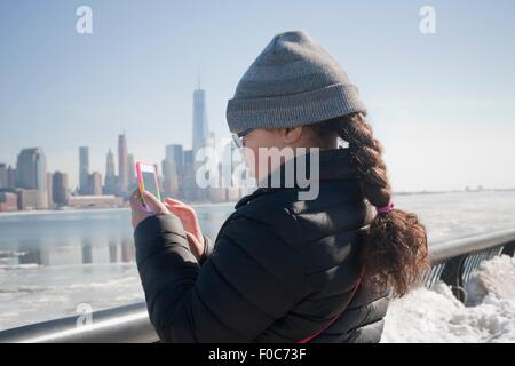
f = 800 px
I need the actual distance from the spot at pixel column 327, row 245 to the grey knit beanie located at column 292, row 87, not the on-screen one. Measure in m.
0.30

I need the actual distance from the smartphone located at column 147, row 180 to the black puffer jacket located at column 267, row 268, not the on-screen one. Measure in m.
0.44

I need the actual distance from the spot at pixel column 150, row 264 to the young woman located at column 285, row 230, not the on-screen one. Measure in m.
0.27

I need the actual distance from the spot at pixel column 258, row 267 to the spot at pixel column 393, row 233, not the on-screen one. Measure in m.
0.28

What's the camera depth reading for the young woman located at column 285, row 230 in m?
1.38

What's the distance from my viewpoint to the black puffer jacket located at column 267, row 268 in m?
1.38

At what distance from the camera does the grey knit beanie located at column 292, row 87 appear in m?
1.49

Judge whether the smartphone located at column 147, row 180 lies more than 3 metres away from the camera. (Y/N)
N

